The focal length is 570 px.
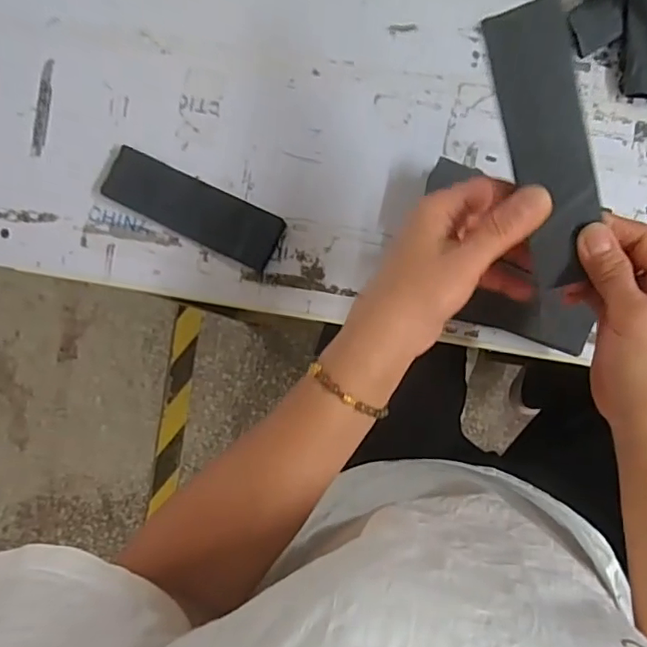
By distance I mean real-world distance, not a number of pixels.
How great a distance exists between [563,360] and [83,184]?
1.401ft

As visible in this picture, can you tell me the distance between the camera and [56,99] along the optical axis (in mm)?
554

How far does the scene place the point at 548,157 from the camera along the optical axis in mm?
324

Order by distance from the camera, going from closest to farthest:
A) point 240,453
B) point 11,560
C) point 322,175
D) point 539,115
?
1. point 11,560
2. point 539,115
3. point 240,453
4. point 322,175

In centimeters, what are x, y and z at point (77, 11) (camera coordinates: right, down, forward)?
(-19.6, -25.3, 55.4)

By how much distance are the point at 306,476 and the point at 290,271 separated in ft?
0.67

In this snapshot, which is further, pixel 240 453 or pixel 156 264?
pixel 156 264

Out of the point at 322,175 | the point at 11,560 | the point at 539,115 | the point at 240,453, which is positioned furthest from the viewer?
the point at 322,175

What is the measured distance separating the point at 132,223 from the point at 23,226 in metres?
0.10

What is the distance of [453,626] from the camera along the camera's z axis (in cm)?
21.4

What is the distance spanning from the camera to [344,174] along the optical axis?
495 millimetres

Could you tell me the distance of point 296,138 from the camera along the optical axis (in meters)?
0.51

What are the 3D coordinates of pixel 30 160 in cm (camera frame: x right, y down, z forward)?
(-24.0, -13.1, 55.3)

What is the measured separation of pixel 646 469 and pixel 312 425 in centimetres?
19.9

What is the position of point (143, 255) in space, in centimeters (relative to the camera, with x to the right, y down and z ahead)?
(-14.5, -5.2, 52.3)

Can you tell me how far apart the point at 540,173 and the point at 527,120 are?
29 mm

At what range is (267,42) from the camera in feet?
1.70

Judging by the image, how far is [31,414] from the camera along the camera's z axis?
140.9cm

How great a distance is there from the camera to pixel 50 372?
141.1cm

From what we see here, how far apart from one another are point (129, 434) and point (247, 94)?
1.01 metres

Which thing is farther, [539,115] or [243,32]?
[243,32]

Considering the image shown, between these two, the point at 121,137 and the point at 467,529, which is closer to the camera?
the point at 467,529

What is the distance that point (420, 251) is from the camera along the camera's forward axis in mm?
320
